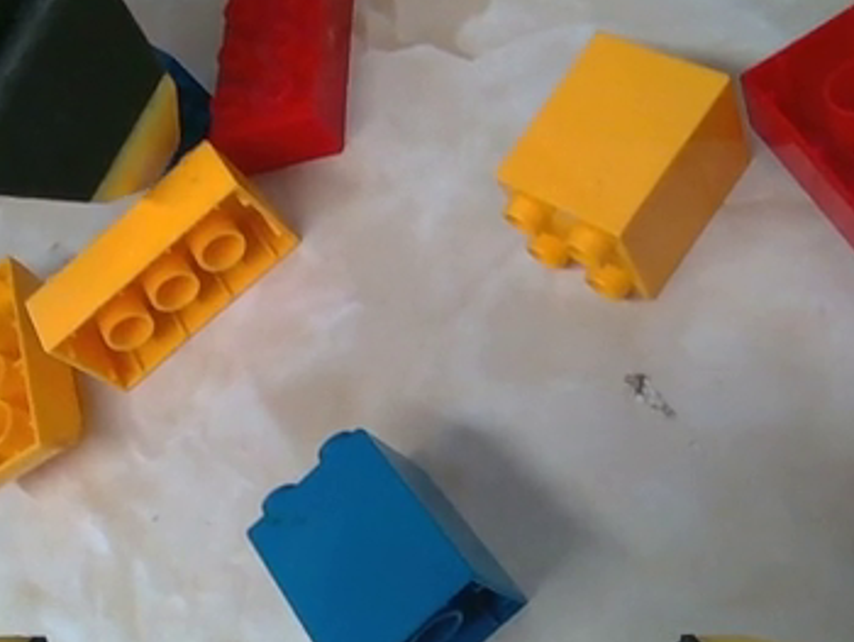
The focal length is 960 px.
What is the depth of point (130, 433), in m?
0.255
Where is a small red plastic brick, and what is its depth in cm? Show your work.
Location: (281, 86)
Edge pixels: (221, 50), (347, 59)
Apparent span = √((347 - 221)² + (59 - 50)²) = 126 px
Physical span ≈ 3.5 cm
Distance from the camera = focal length × physical span / apparent span = 960 × 3.5 / 126 = 26.7 cm
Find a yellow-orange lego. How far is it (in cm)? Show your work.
Location: (630, 159)
Edge pixels: (553, 267), (694, 64)
Apparent span = √((694 - 553)² + (267 - 64)²) = 247 px
Physical span ≈ 5.0 cm
Distance from the camera = focal length × physical span / apparent span = 960 × 5.0 / 247 = 19.4 cm
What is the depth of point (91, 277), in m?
0.239
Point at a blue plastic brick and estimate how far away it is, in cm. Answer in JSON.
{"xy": [396, 591], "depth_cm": 17.1}
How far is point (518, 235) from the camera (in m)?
0.226
